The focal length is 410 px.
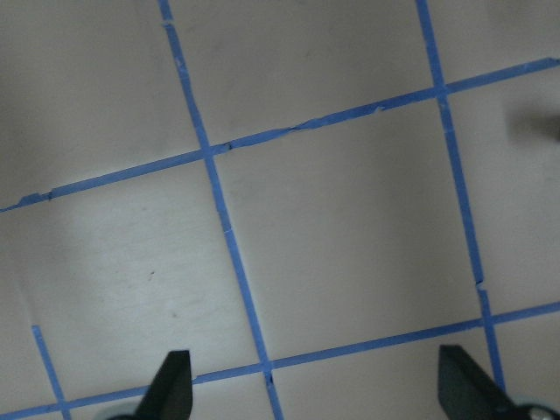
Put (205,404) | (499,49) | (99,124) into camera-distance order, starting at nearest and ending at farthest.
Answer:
(499,49) → (99,124) → (205,404)

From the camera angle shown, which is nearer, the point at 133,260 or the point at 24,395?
the point at 133,260

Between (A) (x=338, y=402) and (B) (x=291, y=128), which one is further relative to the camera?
(A) (x=338, y=402)

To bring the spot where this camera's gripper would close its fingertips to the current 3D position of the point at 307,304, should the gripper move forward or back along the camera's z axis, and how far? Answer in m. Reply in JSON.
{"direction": "forward", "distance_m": 0.275}

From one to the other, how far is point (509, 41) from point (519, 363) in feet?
1.07

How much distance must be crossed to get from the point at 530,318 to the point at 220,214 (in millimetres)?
339

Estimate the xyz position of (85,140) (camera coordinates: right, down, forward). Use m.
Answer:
(-0.207, -0.073, 0.428)

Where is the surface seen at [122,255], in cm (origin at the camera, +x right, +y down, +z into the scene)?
(-17.4, 4.9, 44.3)

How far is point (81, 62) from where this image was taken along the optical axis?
417 mm

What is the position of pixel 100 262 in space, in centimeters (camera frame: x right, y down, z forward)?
(-19.9, 5.7, 44.6)

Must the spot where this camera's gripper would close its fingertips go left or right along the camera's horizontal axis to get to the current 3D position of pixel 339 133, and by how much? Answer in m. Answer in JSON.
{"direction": "right", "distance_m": 0.046}

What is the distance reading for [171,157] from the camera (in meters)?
0.42

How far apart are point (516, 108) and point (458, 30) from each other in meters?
0.09

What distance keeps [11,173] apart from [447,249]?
1.539 ft

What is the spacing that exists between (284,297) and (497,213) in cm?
23.2

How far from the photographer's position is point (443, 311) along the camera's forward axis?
1.396 feet

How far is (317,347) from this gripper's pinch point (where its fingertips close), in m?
0.30

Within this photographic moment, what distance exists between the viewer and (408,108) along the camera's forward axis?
399 mm

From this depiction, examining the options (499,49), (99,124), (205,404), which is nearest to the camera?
(499,49)

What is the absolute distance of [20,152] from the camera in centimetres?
43.5

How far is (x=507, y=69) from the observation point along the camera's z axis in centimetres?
38.7

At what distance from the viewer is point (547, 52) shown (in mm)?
382

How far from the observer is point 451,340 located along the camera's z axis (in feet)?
1.41

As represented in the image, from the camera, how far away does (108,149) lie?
16.83 inches

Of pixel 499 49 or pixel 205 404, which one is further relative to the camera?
pixel 205 404

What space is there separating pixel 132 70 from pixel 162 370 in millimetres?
363

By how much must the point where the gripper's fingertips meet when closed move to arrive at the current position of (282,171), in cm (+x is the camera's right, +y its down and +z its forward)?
(-1.1, -9.7, 25.7)
